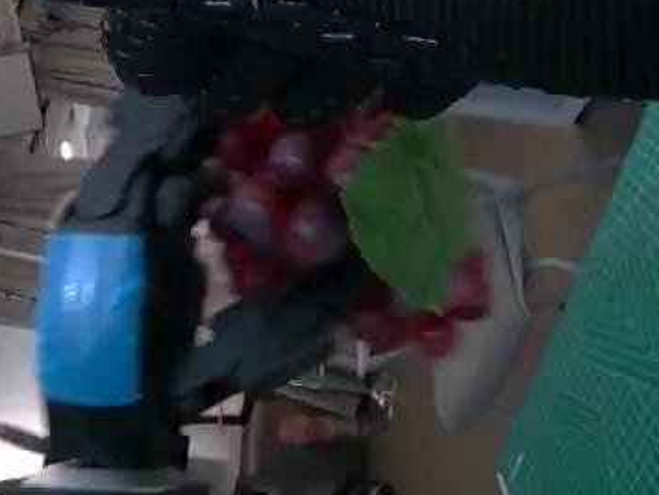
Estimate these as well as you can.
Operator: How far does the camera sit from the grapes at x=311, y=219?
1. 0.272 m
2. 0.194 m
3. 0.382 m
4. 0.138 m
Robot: 2
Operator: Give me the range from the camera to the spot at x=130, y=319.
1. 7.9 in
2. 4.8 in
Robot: 1
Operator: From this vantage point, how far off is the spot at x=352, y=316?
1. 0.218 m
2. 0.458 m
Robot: 1
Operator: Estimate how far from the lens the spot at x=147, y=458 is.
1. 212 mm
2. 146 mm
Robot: 1
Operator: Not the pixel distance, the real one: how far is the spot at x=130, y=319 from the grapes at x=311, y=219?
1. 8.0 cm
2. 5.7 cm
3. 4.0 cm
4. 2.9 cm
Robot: 2
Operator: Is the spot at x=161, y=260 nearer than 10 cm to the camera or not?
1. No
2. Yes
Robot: 1
